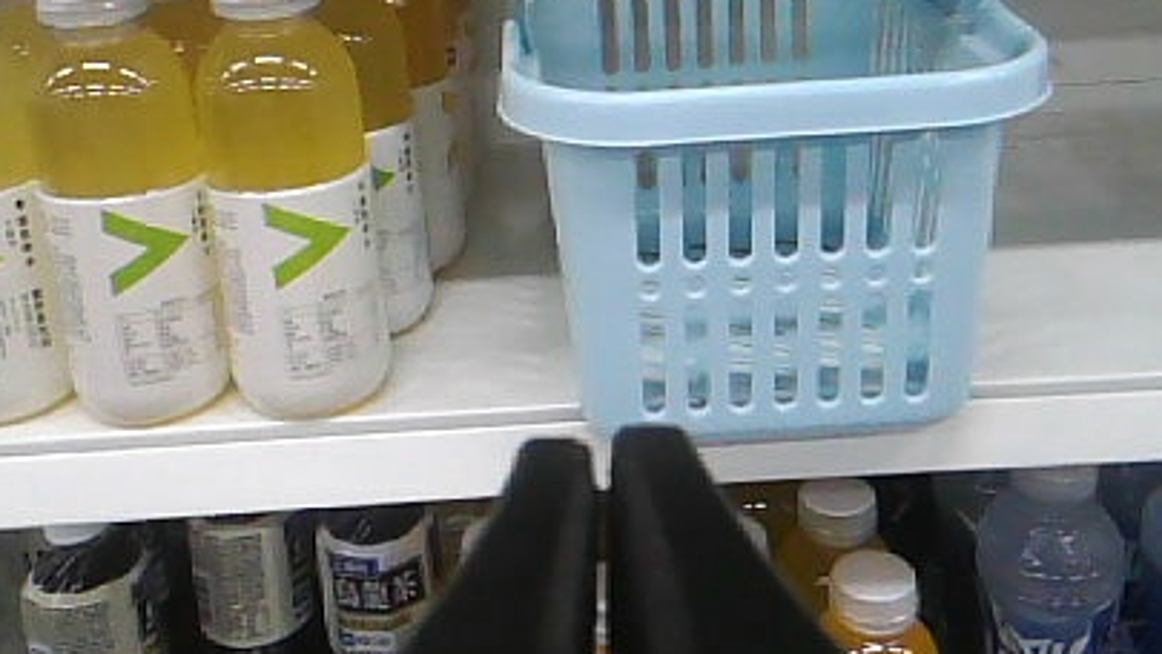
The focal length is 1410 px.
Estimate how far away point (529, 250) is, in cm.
73.2
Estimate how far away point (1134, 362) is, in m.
0.596
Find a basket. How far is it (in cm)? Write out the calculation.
Pixel: (764, 116)
Edges: (552, 200), (993, 169)
Apparent size = √((993 - 552)² + (200 - 169)²) = 442 px
True size ≈ 15.7 cm
Depth = focal length · true size / apparent size = 1410 · 15.7 / 442 = 50.1 cm
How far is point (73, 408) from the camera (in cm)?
59.7
